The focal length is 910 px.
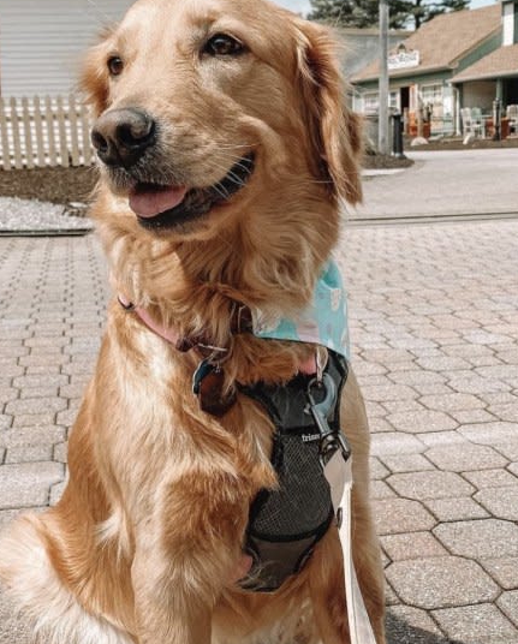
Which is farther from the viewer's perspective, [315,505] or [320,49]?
[320,49]

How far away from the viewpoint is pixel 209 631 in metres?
2.01

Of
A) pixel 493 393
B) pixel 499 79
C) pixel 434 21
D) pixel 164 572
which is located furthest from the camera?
pixel 434 21

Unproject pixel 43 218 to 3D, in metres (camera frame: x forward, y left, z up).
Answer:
(13.60, 3.18, 1.53)

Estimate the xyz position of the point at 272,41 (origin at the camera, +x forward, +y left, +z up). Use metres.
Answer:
(2.32, -0.03, 0.71)

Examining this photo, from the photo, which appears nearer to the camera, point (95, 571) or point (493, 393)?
point (95, 571)

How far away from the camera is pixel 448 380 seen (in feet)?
18.2

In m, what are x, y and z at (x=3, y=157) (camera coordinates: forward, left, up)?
(17.94, 4.97, 3.19)

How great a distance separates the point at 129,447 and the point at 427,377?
3.83 meters

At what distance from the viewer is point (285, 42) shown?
2.35 meters

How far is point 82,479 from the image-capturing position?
2.44 m

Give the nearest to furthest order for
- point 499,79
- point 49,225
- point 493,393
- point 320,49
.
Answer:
point 320,49 → point 493,393 → point 49,225 → point 499,79

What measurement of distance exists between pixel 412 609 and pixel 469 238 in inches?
357

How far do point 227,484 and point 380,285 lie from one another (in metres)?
6.90

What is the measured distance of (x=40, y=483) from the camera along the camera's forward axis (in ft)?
13.2

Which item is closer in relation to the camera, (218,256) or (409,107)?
(218,256)

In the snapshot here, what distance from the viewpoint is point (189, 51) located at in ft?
7.45

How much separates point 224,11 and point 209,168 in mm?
526

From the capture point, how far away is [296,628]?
2.46 metres

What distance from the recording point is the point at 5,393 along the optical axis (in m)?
5.38

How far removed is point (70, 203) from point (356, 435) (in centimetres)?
1327

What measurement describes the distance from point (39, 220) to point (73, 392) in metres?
8.56

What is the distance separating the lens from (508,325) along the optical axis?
6.93 m
